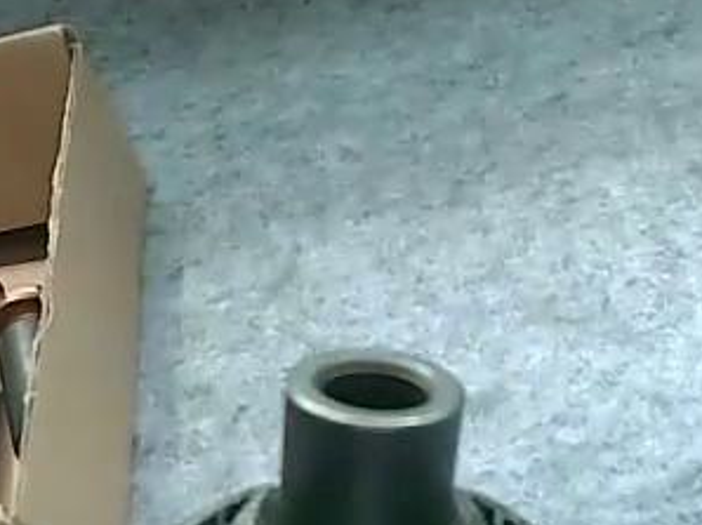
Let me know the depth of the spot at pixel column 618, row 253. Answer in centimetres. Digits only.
26.0
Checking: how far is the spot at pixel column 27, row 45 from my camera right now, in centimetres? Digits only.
28.4
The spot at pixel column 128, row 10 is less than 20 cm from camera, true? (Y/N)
N
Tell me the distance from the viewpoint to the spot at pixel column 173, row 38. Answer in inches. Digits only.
14.8
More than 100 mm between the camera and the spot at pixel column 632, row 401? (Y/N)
Y
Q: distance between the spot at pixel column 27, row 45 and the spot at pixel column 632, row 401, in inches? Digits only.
7.0
